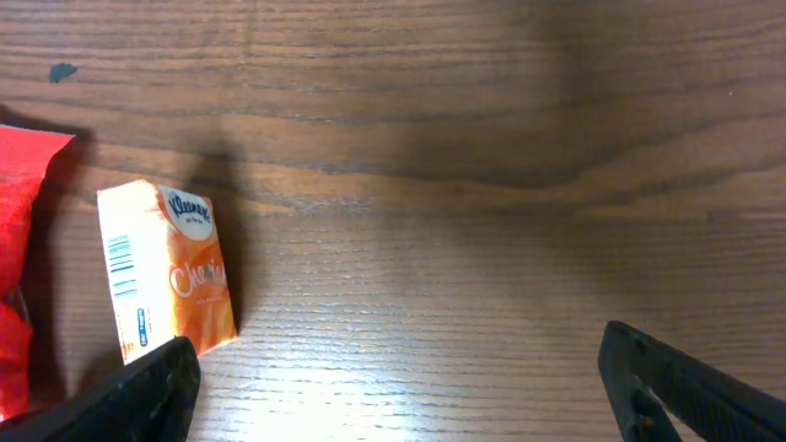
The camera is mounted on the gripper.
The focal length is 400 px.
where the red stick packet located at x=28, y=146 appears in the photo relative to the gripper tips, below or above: above
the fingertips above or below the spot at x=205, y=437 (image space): above
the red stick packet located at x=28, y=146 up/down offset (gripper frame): up 2.3 cm
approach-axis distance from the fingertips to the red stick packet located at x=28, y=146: 11.8 cm
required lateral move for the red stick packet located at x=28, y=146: left
